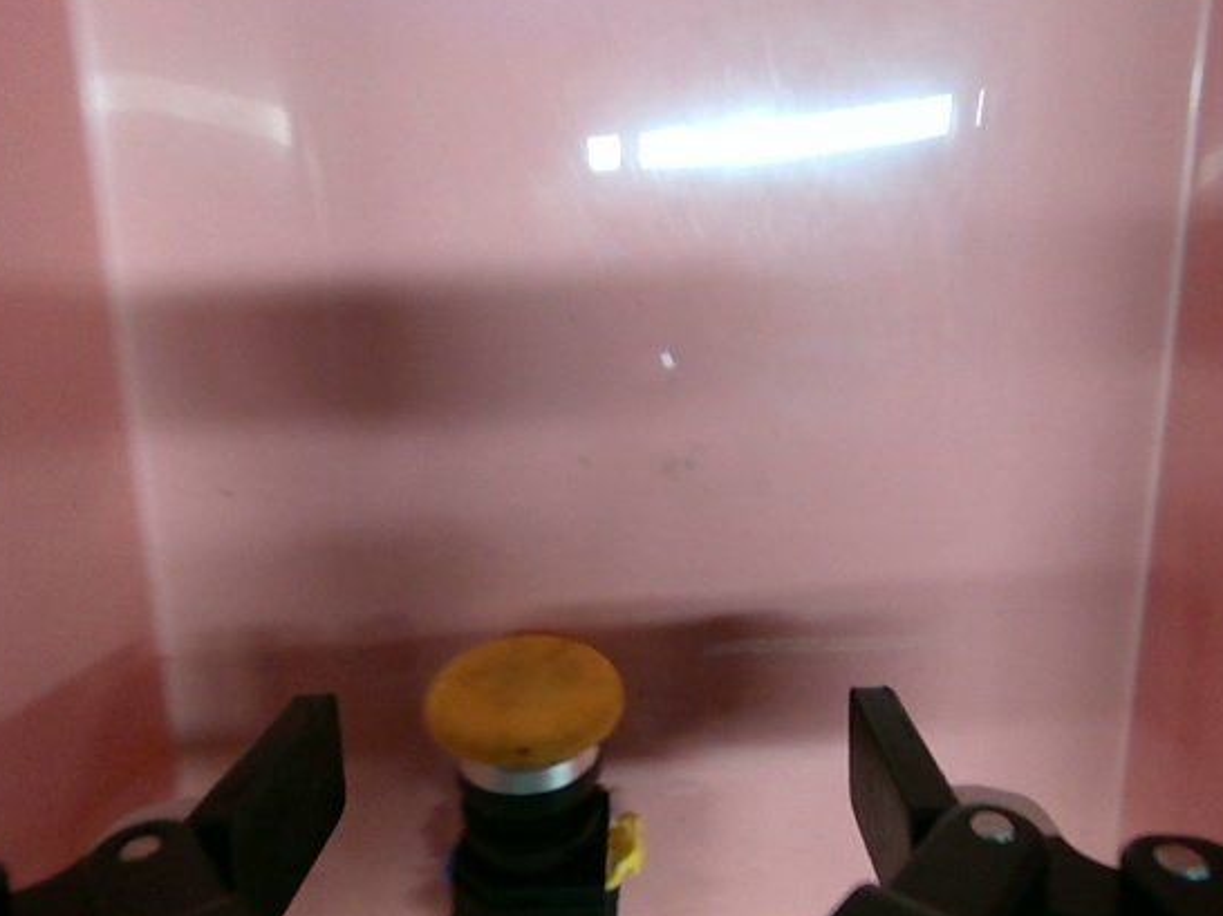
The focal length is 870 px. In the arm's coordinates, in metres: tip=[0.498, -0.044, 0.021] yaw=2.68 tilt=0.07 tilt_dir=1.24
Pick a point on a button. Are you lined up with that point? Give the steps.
Button: pixel (527, 760)
Where the gripper would land: (599, 699)
Gap right in the image: about -0.013 m
Gap up in the image: about -0.007 m
Image right, in the arm's axes = (cos(yaw), sin(yaw)) = (cos(2.68), sin(2.68)) = (-0.895, 0.445)
Image up, in the arm's axes = (-sin(yaw), cos(yaw)) = (-0.445, -0.895)
Move = gap right * image right + gap up * image up = -0.013 * (-0.895, 0.445) + (-0.007) * (-0.445, -0.895) = (0.015, 0.000) m
New position = tip + move = (0.498, -0.044) + (0.015, 0.000) = (0.513, -0.044) m
Length of the move = sqrt(0.015^2 + 0.000^2) = 0.015 m
Lined up (within 0.02 m)? 0.015 < 0.02, so yes
